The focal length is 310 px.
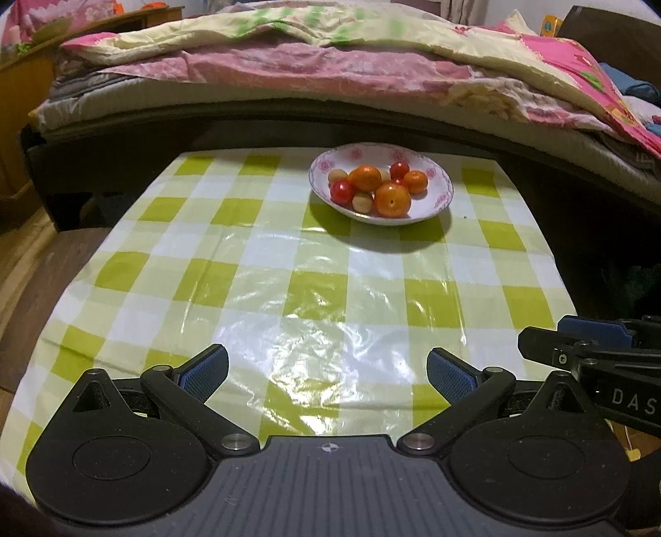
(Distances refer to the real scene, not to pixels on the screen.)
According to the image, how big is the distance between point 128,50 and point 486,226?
0.72m

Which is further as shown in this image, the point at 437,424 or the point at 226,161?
the point at 226,161

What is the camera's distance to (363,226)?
35.8cm

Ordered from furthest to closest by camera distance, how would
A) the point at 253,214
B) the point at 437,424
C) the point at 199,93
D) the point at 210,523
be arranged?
the point at 199,93 > the point at 253,214 > the point at 437,424 > the point at 210,523

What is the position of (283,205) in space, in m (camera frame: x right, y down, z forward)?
(-0.058, -0.092, 0.379)

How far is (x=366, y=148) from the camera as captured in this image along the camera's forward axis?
429 mm

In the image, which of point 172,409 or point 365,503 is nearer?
point 365,503

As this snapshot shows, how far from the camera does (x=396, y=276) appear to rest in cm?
31.1

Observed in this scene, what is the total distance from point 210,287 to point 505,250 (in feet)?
1.12

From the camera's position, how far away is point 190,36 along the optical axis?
1.214 ft

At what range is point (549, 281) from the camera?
0.30 metres

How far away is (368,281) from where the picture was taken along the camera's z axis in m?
0.30

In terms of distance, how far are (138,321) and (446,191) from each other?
379 mm

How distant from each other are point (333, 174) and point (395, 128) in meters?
0.14

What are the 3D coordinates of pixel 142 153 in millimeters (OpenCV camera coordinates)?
(-367, -246, 489)

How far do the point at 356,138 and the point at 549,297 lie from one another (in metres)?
0.35

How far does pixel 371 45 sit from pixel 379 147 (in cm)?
17.5

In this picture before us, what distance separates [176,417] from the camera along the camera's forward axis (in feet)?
0.22

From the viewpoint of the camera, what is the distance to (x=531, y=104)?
1.170ft

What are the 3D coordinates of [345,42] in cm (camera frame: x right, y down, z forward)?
(2.4, -36.9, 37.9)

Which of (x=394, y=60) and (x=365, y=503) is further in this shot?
(x=394, y=60)

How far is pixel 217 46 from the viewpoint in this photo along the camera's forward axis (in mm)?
387

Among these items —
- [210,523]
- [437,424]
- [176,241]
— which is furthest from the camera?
[176,241]
